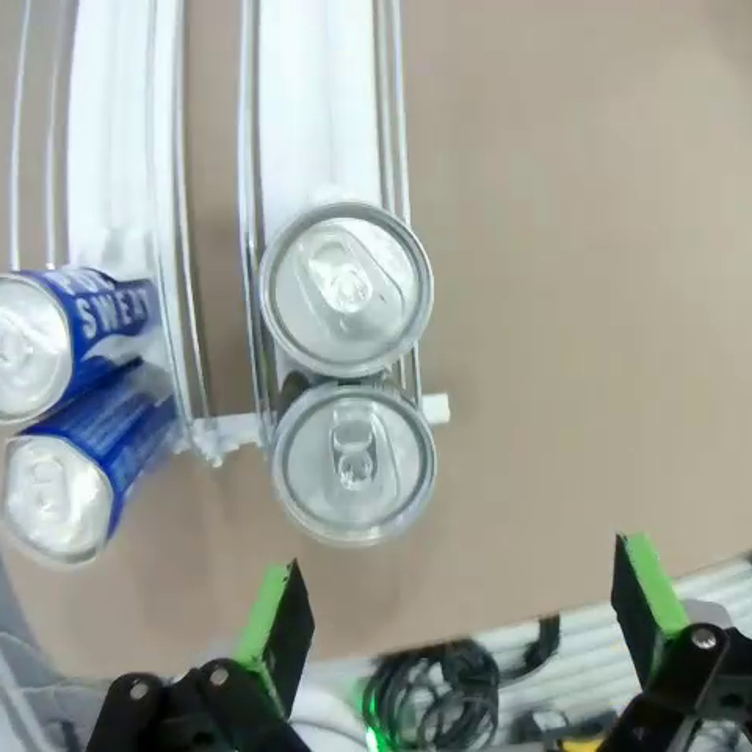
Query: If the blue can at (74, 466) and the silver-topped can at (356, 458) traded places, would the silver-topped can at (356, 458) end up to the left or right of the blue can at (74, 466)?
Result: Left
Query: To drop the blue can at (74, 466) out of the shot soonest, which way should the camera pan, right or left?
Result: Right
